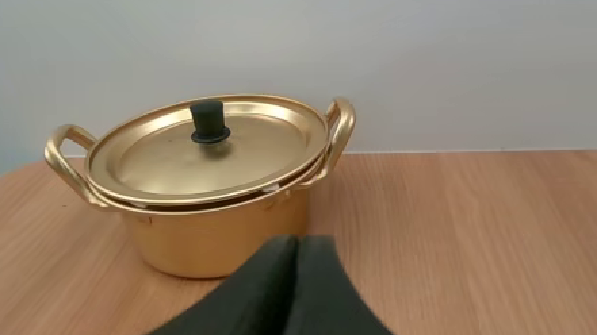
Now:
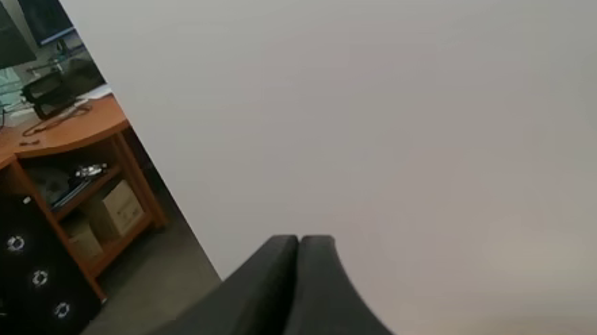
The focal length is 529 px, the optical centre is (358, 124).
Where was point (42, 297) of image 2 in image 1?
out of view
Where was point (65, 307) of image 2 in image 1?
out of view
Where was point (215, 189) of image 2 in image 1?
out of view
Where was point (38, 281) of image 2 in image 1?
out of view
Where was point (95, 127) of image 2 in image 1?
out of view
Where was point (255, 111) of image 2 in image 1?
out of view
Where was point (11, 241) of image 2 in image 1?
out of view
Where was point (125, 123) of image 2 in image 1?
out of view
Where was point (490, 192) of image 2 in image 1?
out of view
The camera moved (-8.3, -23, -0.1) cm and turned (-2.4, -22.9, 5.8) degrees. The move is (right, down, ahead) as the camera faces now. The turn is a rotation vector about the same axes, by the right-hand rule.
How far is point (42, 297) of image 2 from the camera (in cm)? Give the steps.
In image 1: out of view, so can't triangulate
Depth by eye ≈ 180.6 cm
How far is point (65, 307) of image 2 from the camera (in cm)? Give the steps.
In image 1: out of view, so can't triangulate
Depth by eye ≈ 187.6 cm
